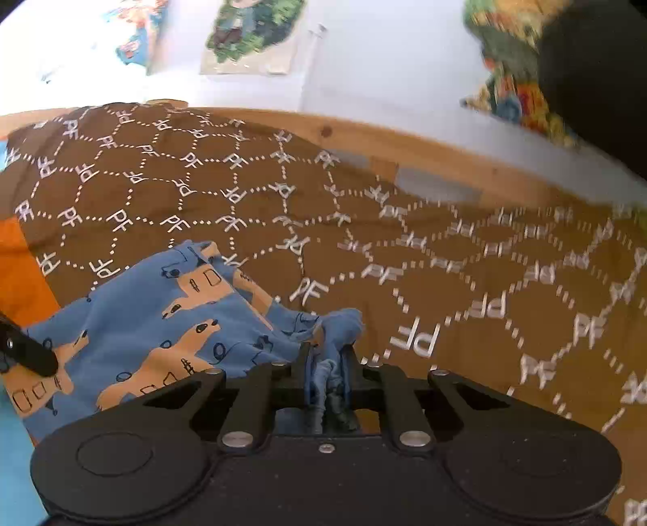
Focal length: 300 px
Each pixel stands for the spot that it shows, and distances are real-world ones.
Measure how far pixel (512, 196) and pixel (428, 196) are from each other. Answer: Approx. 14.0 centimeters.
Depth check: is pixel (428, 196) in front of pixel (520, 337) from the camera's point of view? Answer yes or no. Answer: No.
depth from camera for pixel (281, 130) Answer: Approx. 49.0 centimeters.
How much further away from here is pixel (402, 154) than pixel (582, 313)? Answer: Approx. 25.3 centimeters.
what depth is pixel (512, 196) at Answer: Approx. 39.6 centimeters.
